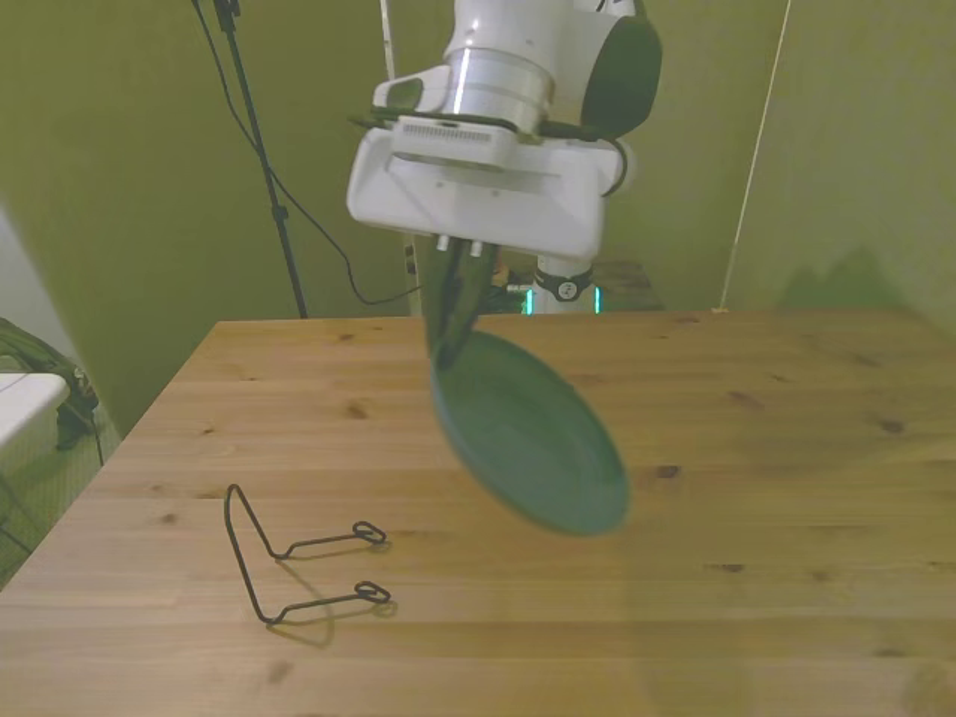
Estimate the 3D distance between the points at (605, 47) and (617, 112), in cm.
5.1
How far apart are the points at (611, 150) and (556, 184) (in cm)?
4.6
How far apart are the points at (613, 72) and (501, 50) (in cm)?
12.3
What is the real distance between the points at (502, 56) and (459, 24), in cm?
4.9
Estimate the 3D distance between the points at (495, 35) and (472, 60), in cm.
2.2
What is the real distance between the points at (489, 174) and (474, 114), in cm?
4.1
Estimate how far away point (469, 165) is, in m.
0.424
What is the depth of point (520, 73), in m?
0.395
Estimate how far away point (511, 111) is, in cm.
39.7
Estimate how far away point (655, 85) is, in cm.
48.3
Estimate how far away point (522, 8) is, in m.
0.394
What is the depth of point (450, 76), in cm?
40.3
